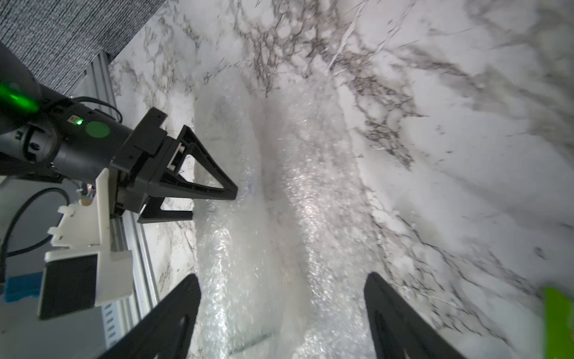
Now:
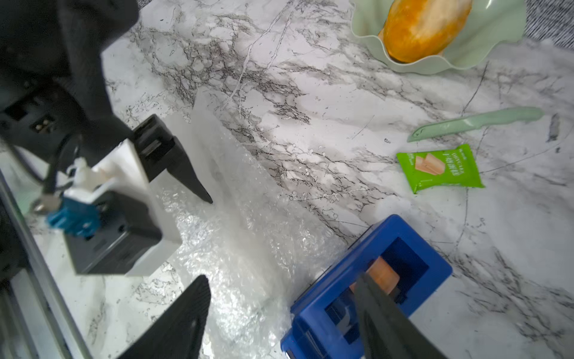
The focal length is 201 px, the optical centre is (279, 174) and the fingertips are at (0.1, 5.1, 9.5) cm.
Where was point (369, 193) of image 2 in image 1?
[461, 315]
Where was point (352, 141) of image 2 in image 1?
[469, 226]
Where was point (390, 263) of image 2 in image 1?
out of view
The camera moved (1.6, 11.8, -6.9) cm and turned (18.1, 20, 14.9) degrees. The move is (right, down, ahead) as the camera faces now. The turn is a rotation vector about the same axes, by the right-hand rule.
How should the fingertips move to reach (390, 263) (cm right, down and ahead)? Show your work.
In image 1: out of view, so can't triangulate
Depth ≈ 19.1 cm
Right of the camera ≈ 10.6 cm
Down from the camera ≈ 8.0 cm
Offset = (right, down, depth) − fingertips = (10.6, 8.0, 19.1) − (0.1, 5.1, 9.5) = (10.5, 2.9, 9.6) cm
Between the fingers? no
